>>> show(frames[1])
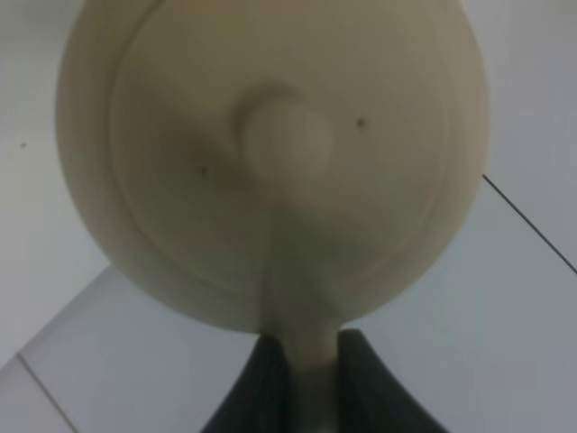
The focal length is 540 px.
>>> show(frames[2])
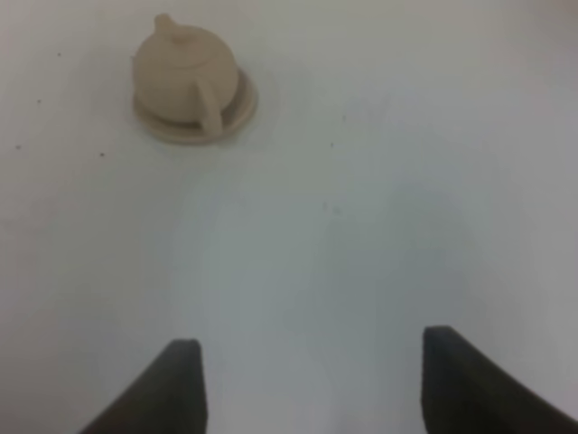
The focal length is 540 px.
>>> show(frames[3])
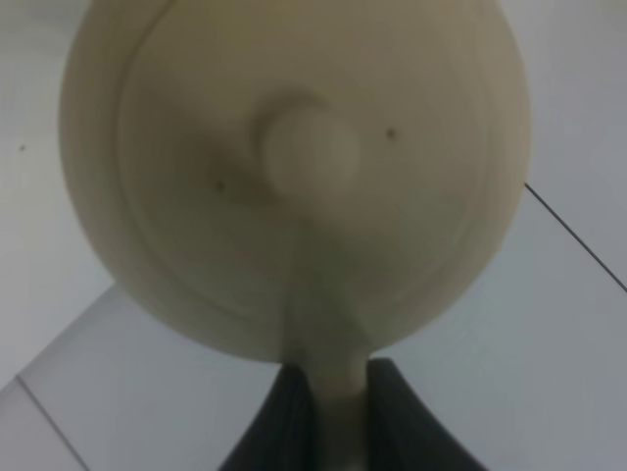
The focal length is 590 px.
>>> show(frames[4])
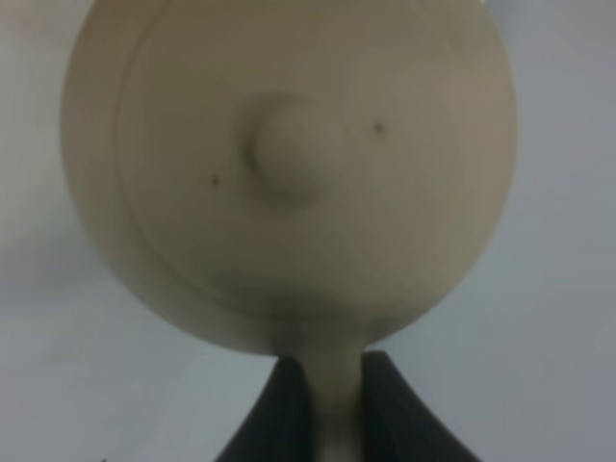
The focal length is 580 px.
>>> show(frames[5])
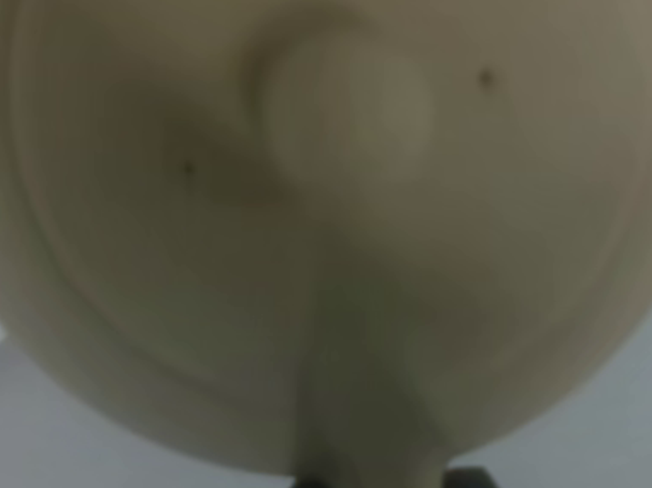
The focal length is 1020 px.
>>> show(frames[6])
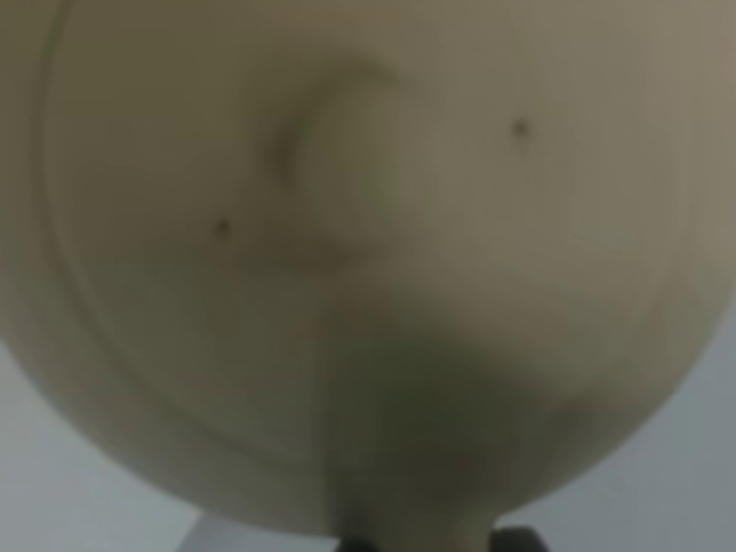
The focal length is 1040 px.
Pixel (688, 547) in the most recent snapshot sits 37.3 centimeters from the camera.
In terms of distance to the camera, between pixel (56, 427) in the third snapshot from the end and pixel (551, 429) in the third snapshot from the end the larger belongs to pixel (551, 429) in the third snapshot from the end.
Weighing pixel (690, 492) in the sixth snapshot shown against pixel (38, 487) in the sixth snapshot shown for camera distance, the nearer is pixel (38, 487) in the sixth snapshot shown.
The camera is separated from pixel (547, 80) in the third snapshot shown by 42.0 centimeters.
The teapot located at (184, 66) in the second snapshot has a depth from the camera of 43.9 centimeters.
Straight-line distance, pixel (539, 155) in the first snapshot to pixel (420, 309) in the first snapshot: 15.4 centimeters.
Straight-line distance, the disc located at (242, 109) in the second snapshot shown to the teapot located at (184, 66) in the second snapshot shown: 7.8 centimeters.
